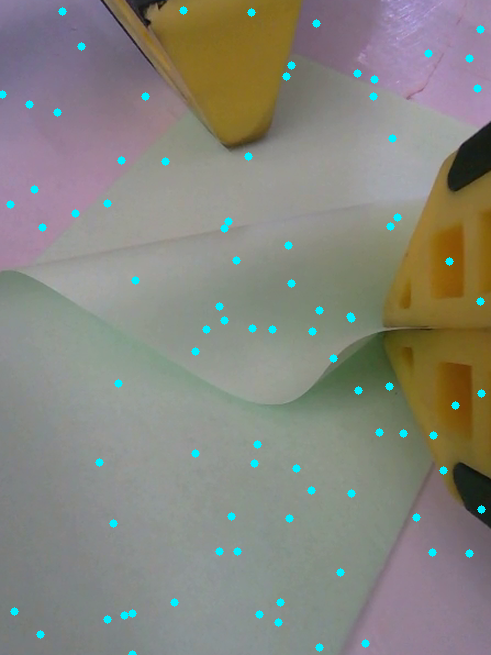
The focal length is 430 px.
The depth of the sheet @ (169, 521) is 8.0 centimeters.
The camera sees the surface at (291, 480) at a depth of 8.3 centimeters.
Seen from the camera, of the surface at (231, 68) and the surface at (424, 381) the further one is the surface at (231, 68).
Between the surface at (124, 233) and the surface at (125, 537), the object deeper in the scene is the surface at (124, 233).
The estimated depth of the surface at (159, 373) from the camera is 9.3 centimeters.
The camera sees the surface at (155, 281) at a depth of 10.1 centimeters.
